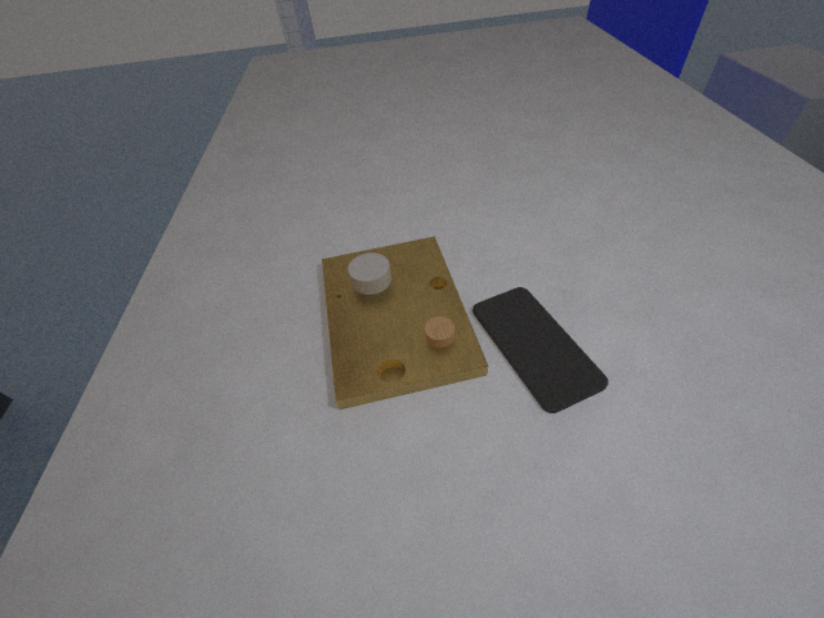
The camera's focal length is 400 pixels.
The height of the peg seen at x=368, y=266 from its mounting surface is 2.2 cm.
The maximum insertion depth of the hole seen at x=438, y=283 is 1.6 cm.
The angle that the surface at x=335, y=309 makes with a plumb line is 90°.
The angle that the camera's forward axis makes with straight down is 41°.
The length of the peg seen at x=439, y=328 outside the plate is 1.3 cm.
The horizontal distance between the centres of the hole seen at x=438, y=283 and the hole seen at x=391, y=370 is 12.8 cm.
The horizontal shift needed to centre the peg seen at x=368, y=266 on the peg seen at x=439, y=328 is 11.8 cm.
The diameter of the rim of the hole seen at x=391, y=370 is 2.8 cm.
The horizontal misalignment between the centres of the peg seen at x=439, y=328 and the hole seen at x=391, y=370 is 6.4 cm.
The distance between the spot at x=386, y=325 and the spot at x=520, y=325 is 14.4 cm.
